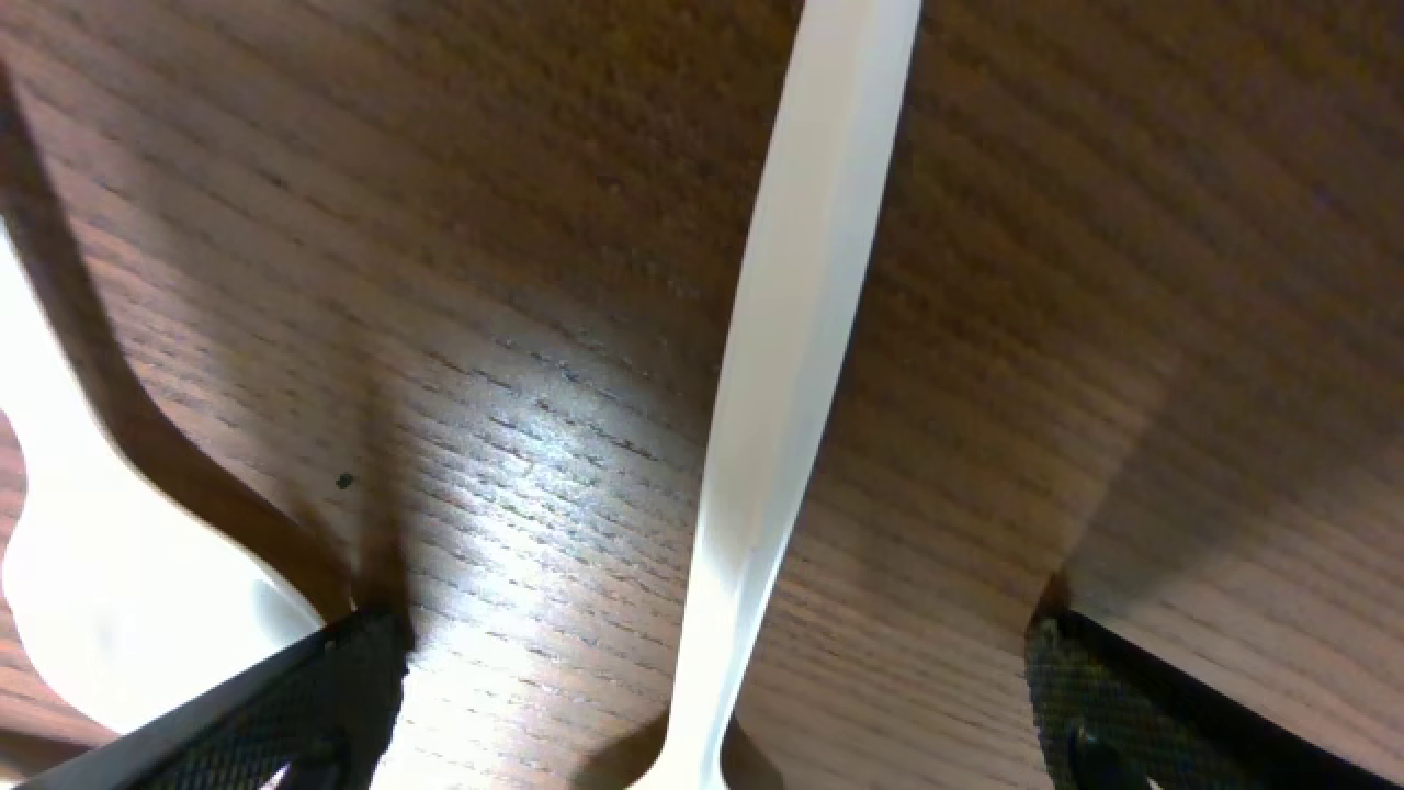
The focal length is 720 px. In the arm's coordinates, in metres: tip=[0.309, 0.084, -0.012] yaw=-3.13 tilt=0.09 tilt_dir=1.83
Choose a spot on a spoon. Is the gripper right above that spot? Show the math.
Spoon: at (841, 102)
Spot straight below the gripper: (700, 648)
Gap right in the image ≈ 0.011 m
Gap up in the image ≈ 0.069 m
Image right, in the arm's axes = (cos(yaw), sin(yaw)) = (cos(-3.13), sin(-3.13)) = (-1.000, -0.012)
Image up, in the arm's axes = (-sin(yaw), cos(yaw)) = (0.012, -1.000)
Move = gap right * image right + gap up * image up = 0.011 * (-1.000, -0.012) + 0.069 * (0.012, -1.000) = (-0.010, -0.069) m
Target = tip + move = (0.309, 0.084) + (-0.010, -0.069) = (0.299, 0.015) m
Distance to move = sqrt((-0.010)^2 + (-0.069)^2) = 0.070 m
Lined up (within 0.02 m)? 0.070 >= 0.02, so no
